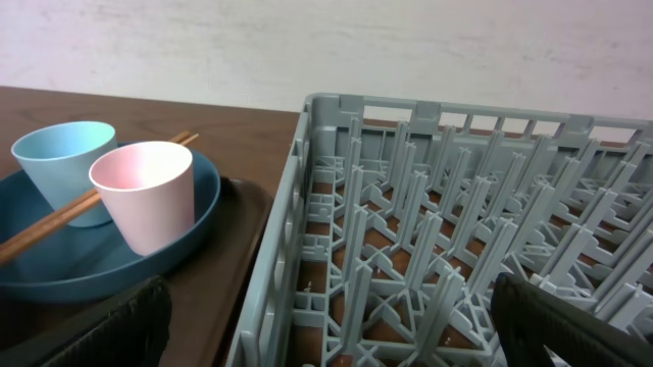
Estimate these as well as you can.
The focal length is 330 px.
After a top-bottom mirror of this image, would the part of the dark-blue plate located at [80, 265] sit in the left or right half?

left

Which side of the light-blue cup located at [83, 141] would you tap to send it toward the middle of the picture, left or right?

left

